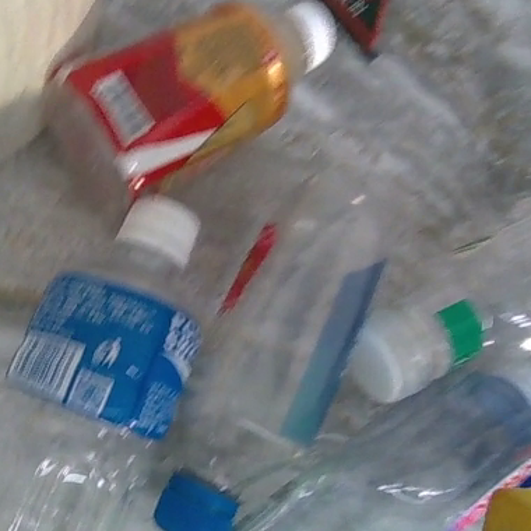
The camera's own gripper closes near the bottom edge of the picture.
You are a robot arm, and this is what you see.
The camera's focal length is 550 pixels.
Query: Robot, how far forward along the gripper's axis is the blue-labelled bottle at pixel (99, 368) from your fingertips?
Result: 0.089 m.
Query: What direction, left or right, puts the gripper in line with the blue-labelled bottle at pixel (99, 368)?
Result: Left.
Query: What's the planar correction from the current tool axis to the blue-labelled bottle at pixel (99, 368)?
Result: 0.039 m to the left, then 0.023 m down.
